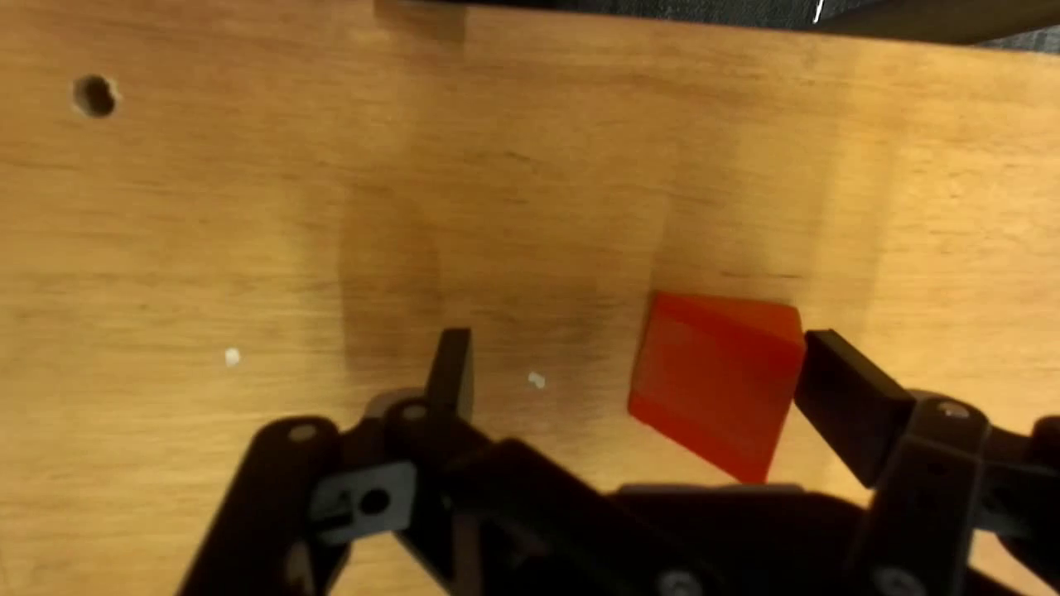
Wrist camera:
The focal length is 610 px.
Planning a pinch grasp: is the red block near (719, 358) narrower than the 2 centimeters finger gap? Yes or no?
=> no
